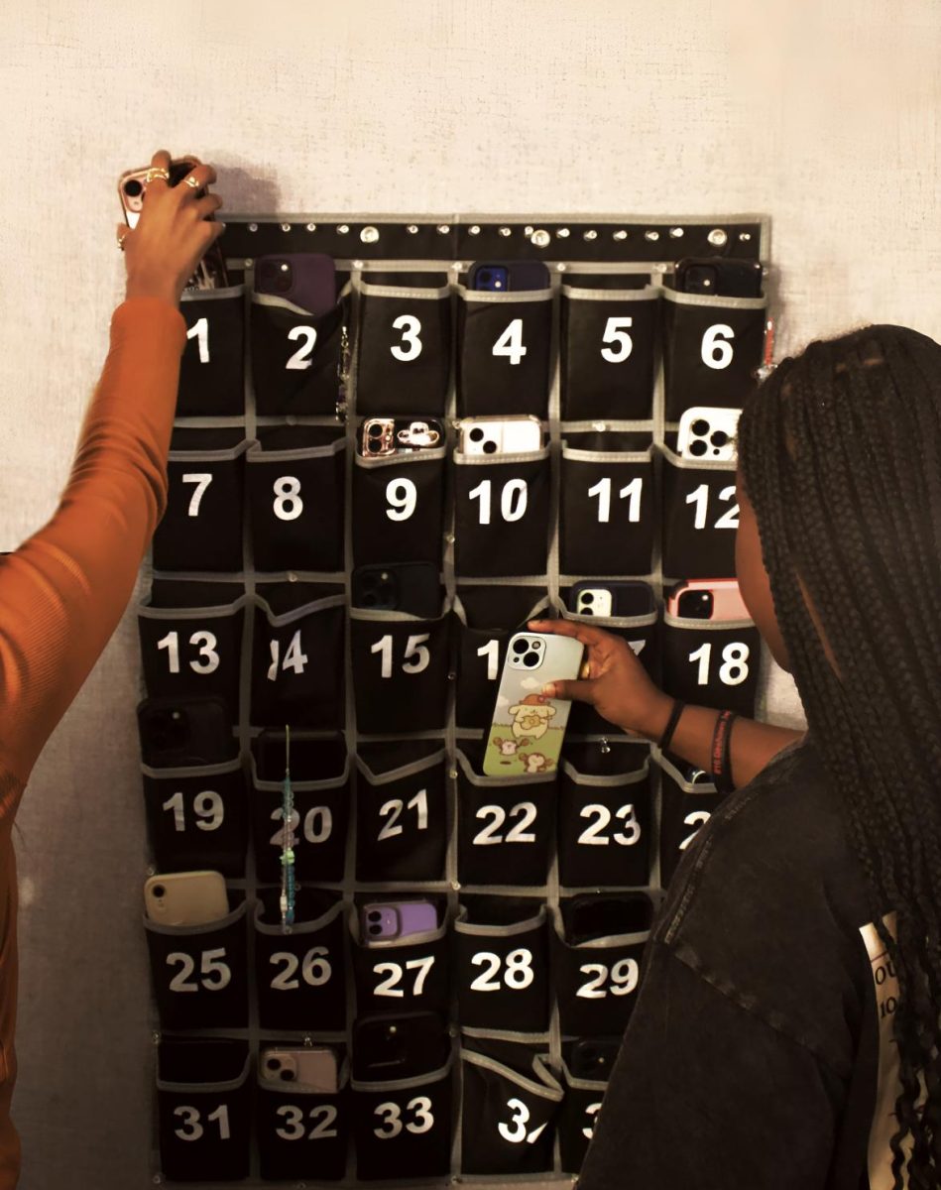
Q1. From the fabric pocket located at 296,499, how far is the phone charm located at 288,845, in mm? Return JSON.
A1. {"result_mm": 332}

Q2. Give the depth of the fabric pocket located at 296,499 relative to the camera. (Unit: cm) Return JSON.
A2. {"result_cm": 132.7}

